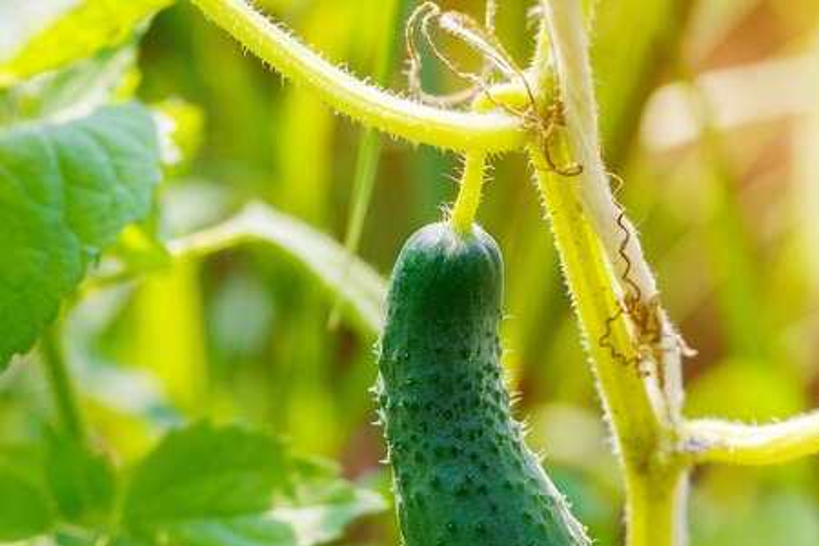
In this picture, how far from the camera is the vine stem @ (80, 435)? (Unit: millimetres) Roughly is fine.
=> 560 mm
